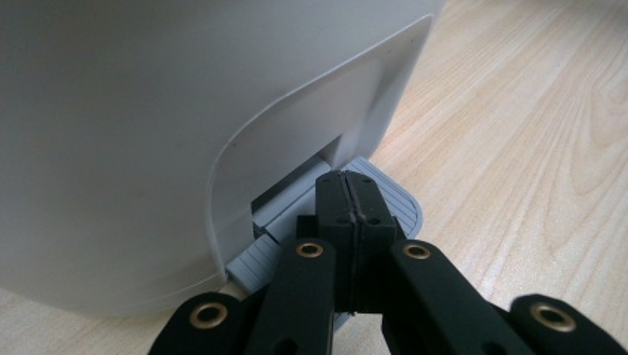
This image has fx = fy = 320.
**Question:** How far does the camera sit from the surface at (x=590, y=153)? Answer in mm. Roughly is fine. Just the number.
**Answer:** 166

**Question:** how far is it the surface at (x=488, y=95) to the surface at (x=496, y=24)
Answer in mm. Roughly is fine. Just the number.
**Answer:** 97

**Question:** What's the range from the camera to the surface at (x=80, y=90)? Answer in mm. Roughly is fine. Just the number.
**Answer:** 35

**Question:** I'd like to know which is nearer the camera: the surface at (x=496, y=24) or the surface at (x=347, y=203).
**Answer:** surface at (x=347, y=203)

